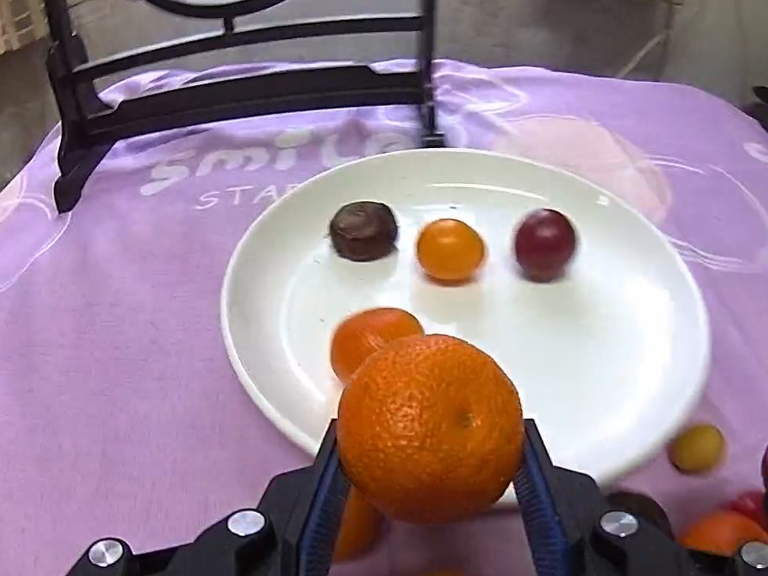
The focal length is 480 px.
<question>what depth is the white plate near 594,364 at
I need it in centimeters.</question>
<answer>about 23.7 centimeters</answer>
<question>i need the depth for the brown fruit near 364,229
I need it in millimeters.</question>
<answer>about 273 millimeters</answer>
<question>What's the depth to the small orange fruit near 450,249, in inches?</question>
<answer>about 10.1 inches</answer>
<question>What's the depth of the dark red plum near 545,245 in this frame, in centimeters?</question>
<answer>about 25.7 centimeters</answer>
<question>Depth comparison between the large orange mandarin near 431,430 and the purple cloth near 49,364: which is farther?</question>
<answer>the purple cloth</answer>
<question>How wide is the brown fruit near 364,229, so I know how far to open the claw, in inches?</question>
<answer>about 1.6 inches</answer>
